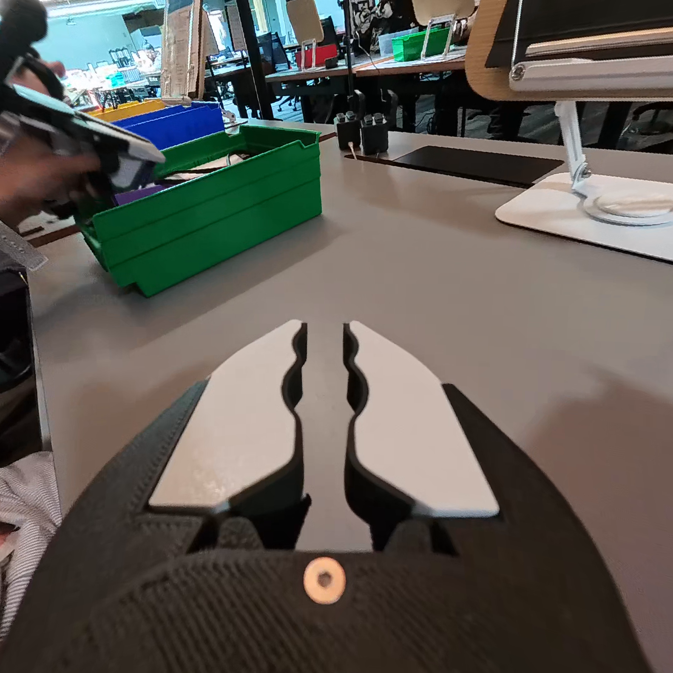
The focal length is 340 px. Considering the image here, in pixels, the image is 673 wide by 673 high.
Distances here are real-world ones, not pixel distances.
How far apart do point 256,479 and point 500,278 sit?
1.047 ft

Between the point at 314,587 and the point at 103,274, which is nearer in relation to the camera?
the point at 314,587

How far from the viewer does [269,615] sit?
4.6 cm

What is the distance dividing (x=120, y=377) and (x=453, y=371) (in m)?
0.280

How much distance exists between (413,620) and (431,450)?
0.035 m

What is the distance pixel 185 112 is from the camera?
77.7cm

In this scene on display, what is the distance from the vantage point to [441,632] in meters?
0.045

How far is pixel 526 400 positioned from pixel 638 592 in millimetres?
103

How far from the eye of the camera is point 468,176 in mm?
533

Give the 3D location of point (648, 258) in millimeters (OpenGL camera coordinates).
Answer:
(278, 69, -315)

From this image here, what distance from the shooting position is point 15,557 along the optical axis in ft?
0.803

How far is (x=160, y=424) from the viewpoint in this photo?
0.079 meters

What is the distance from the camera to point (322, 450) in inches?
8.49

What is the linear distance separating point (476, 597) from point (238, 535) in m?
0.038

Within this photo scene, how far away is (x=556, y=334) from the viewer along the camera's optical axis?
262mm

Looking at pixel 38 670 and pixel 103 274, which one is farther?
pixel 103 274

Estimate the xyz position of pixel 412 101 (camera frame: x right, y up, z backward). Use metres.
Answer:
(0.489, 1.520, -2.275)

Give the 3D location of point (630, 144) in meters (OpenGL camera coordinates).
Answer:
(1.789, 1.166, -2.171)

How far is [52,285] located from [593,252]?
640mm

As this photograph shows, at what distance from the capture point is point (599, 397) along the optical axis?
0.218 meters
